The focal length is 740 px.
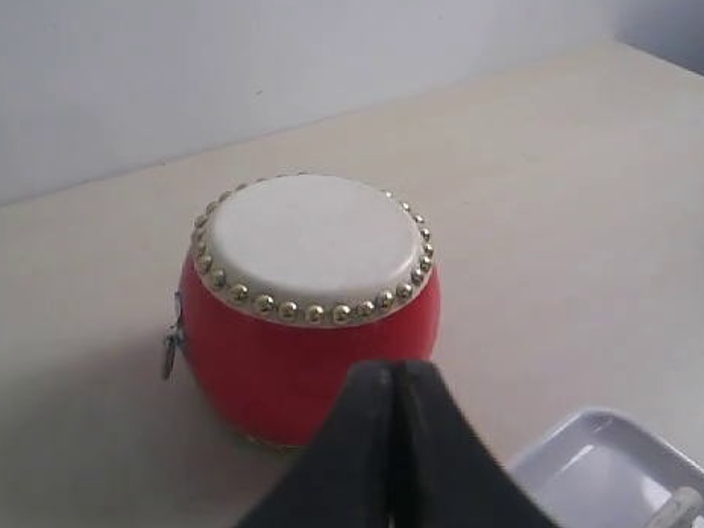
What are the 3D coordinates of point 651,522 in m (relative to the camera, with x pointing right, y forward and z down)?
(0.146, 0.367, 0.125)

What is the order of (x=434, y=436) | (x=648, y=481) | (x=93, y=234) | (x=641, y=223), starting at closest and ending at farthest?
(x=434, y=436), (x=648, y=481), (x=93, y=234), (x=641, y=223)

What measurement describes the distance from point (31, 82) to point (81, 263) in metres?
0.128

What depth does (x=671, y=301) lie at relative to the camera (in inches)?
20.45

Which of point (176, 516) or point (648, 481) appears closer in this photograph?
point (176, 516)

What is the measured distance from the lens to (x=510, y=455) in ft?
1.332

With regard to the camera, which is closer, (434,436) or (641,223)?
(434,436)

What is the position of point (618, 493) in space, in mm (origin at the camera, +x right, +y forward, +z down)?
(139, 393, 119)

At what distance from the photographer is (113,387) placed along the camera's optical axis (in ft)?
1.397

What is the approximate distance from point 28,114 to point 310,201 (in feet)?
0.816

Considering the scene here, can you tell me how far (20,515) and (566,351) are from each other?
1.027 ft

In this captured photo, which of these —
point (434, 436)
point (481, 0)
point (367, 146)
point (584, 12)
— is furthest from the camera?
point (584, 12)

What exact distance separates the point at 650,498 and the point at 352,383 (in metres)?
0.340

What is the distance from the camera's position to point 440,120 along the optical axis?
717mm

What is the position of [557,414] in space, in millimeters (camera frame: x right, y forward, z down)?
(118, 431, 87)

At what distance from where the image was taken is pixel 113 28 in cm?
52.8

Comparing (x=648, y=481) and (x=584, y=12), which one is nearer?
(x=648, y=481)

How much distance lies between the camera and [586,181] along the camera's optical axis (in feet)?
2.119

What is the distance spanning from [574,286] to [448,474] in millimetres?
466

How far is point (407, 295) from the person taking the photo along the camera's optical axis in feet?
1.156

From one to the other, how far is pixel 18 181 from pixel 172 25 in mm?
157

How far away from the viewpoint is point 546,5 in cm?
80.9

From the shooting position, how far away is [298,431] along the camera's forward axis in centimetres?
37.4
